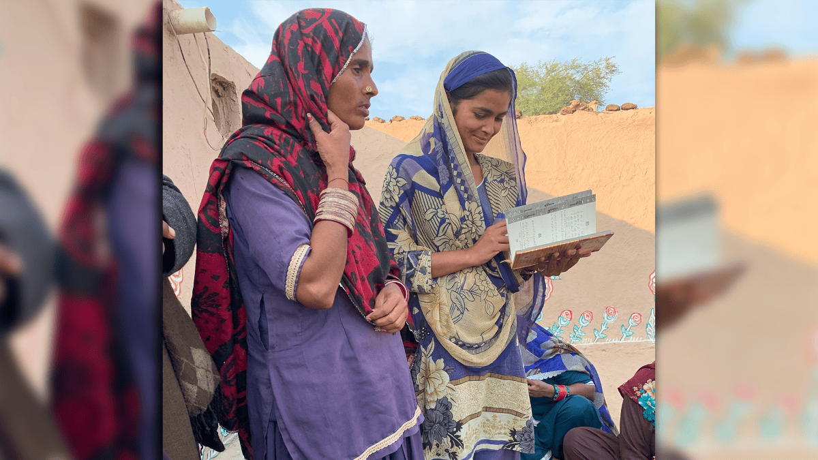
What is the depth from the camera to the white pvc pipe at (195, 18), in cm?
267.2
